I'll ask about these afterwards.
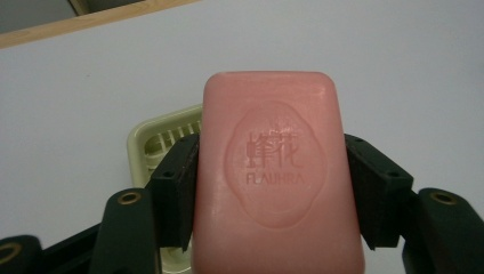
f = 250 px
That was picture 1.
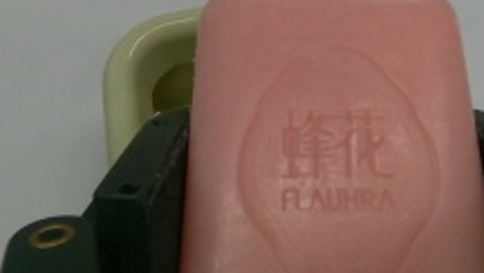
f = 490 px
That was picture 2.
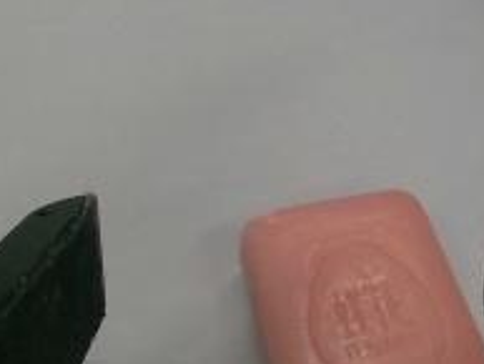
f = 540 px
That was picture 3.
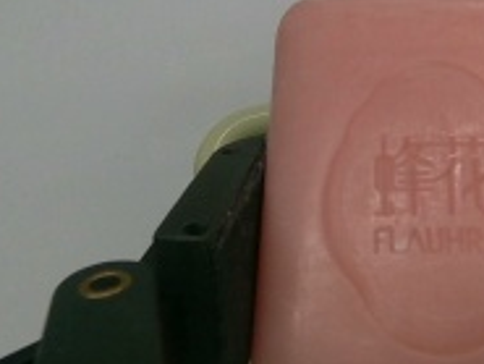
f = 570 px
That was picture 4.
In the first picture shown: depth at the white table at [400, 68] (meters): 0.278
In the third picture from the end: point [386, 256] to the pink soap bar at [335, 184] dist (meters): 0.012
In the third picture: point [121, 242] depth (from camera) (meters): 0.174
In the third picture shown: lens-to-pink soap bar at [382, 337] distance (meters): 0.128
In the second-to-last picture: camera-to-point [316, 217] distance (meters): 0.148
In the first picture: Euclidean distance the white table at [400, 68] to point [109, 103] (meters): 0.319
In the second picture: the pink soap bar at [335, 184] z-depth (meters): 0.070
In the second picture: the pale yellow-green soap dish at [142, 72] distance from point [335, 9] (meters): 0.065
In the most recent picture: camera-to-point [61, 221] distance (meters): 0.204
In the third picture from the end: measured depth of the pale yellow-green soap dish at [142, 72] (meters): 0.130
